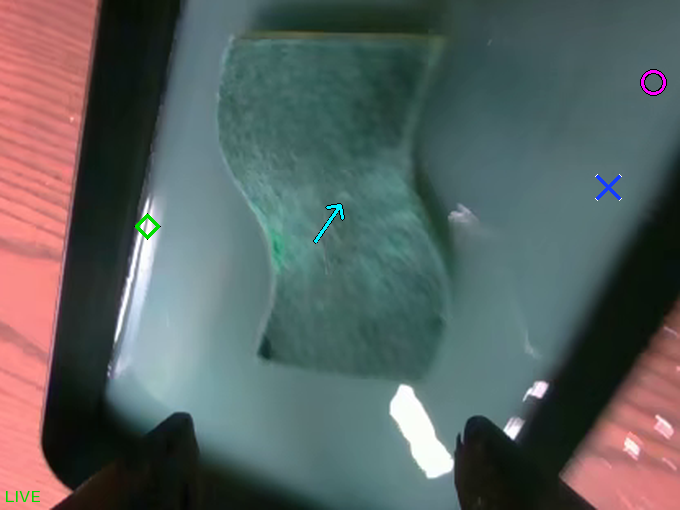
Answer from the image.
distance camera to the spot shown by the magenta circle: 166 millimeters.
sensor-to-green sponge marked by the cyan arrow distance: 173 millimeters.
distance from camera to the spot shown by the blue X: 178 millimeters.
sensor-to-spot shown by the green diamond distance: 216 millimeters.
